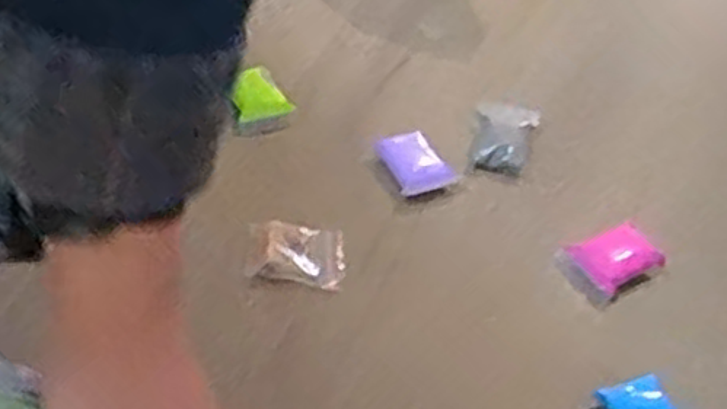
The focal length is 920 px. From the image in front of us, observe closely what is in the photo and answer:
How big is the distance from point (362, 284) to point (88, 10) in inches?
18.51

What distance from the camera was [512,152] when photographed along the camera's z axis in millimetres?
795

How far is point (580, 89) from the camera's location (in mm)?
943

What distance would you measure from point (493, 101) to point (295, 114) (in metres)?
0.178

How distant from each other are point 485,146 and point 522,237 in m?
0.094

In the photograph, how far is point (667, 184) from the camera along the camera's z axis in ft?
2.745

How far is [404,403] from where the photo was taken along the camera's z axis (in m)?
0.644

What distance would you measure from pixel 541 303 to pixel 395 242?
0.118 meters

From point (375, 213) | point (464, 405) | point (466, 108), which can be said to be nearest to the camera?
point (464, 405)

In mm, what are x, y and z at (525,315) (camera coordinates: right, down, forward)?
(119, 82, 702)

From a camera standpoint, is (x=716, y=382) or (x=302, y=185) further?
(x=302, y=185)

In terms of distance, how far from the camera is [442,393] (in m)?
0.654

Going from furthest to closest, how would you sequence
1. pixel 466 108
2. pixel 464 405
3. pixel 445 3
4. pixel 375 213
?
pixel 445 3, pixel 466 108, pixel 375 213, pixel 464 405

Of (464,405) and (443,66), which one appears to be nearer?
(464,405)

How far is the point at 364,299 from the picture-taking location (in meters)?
0.698

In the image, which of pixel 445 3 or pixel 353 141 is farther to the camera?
pixel 445 3

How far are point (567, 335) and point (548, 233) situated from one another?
9.8 centimetres

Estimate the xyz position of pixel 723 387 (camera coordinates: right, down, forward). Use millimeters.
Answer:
(244, 125, 665)

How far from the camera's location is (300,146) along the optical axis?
2.580 ft

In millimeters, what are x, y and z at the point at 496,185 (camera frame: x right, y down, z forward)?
(109, -16, 781)

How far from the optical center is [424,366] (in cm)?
66.5

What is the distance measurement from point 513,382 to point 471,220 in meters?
0.145

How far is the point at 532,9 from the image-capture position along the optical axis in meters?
1.009
